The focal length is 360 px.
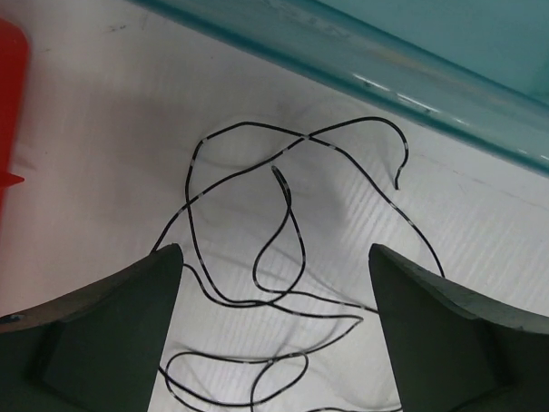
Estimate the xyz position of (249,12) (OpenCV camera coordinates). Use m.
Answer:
(-0.011, -0.082, 0.152)

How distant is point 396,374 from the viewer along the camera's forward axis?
0.389ft

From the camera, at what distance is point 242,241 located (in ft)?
0.59

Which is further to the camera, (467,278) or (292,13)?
(467,278)

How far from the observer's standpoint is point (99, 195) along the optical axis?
0.564ft

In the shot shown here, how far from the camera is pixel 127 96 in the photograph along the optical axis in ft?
0.53

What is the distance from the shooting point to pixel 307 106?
16.5 centimetres

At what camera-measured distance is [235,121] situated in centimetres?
16.6

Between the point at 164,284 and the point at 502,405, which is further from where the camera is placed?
the point at 164,284

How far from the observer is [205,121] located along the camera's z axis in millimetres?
165

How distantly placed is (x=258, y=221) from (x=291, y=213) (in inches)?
0.68

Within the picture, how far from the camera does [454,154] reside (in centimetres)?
17.3

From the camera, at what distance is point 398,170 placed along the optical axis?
0.17 meters

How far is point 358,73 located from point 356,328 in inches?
5.23

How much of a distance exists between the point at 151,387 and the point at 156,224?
8.0 cm

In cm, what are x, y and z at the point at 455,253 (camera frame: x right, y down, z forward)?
(9.6, 2.5, 18.6)

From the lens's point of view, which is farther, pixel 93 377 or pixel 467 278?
pixel 467 278

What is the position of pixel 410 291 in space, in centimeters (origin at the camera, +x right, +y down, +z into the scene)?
(4.1, 2.6, 10.5)

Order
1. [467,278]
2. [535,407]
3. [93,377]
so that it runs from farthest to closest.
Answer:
[467,278]
[93,377]
[535,407]

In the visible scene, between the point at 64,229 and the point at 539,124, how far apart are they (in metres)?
0.24

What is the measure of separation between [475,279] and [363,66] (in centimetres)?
12.8

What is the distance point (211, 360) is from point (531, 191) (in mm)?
192

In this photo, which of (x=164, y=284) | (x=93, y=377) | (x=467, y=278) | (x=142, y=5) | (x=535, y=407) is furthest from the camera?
(x=467, y=278)
